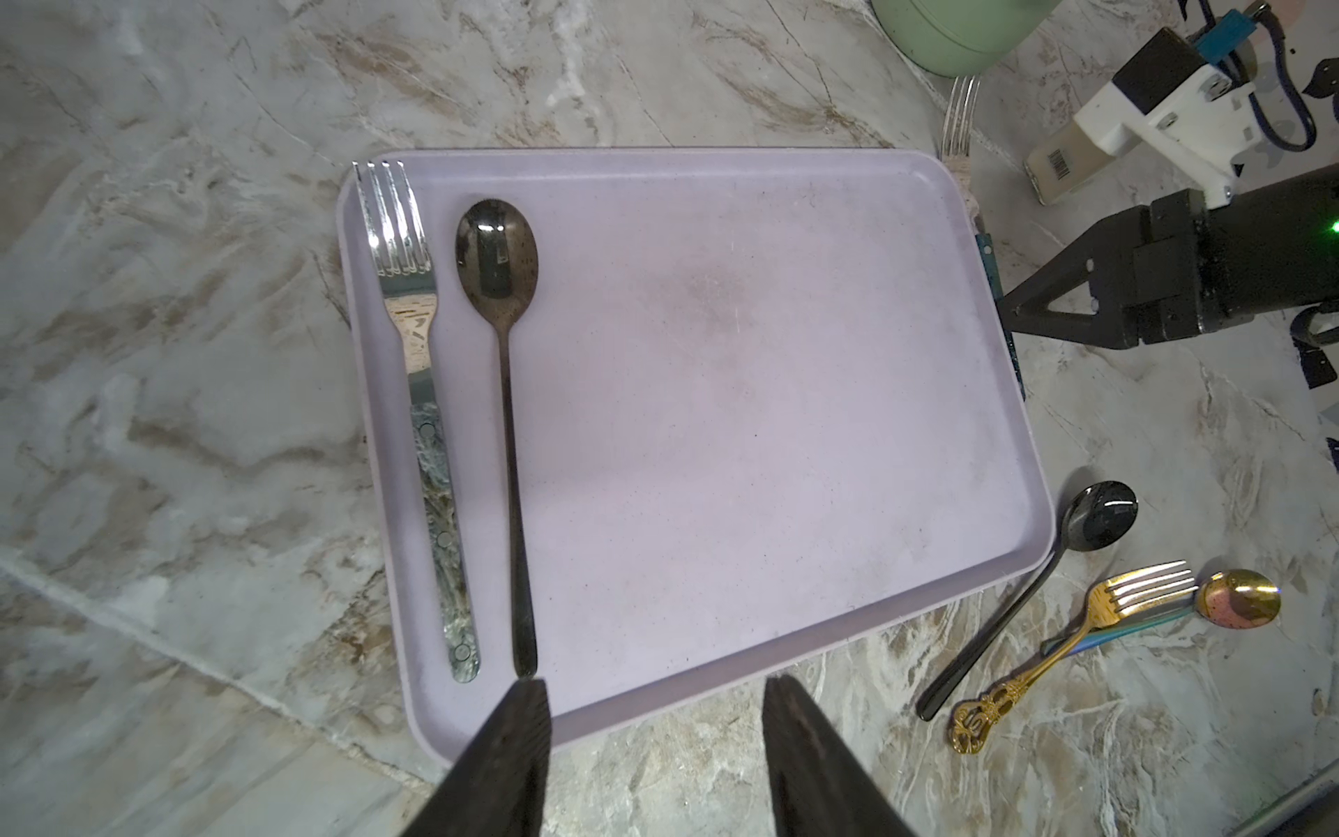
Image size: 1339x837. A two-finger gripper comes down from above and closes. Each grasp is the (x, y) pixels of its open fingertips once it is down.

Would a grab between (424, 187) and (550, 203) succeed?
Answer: No

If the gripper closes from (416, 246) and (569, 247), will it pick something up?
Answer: Yes

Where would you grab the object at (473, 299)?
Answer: [[432, 263], [559, 263]]

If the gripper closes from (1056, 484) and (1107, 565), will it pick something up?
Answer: Yes

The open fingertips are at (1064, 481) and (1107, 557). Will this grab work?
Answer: Yes

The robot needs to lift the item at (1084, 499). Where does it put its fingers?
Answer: [[1066, 478], [1108, 557]]

